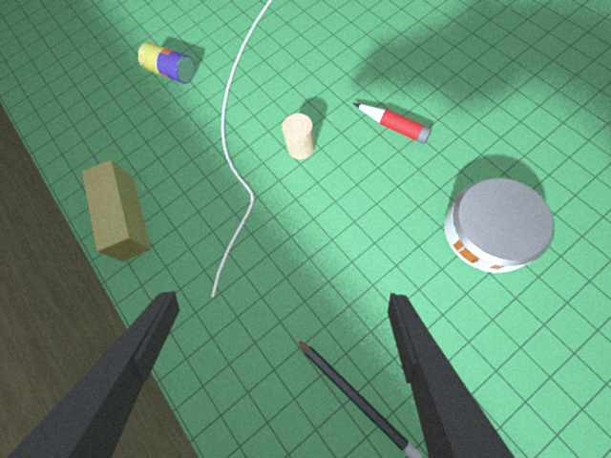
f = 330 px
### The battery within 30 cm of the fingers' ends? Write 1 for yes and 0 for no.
0

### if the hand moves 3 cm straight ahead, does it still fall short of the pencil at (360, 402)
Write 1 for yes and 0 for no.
1

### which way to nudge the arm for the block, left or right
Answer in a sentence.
Relative to the gripper, the block is on the left.

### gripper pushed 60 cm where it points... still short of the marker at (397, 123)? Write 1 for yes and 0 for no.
0

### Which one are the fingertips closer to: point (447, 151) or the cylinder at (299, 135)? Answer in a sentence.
Of the two candidates, point (447, 151) and the cylinder at (299, 135), the one nearest the TCP is the cylinder at (299, 135).

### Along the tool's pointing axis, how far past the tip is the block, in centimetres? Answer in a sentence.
Moving straight along its axis, the tool tip reaches the level of the block after 19.3 cm.

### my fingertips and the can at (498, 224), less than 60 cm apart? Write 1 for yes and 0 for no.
1

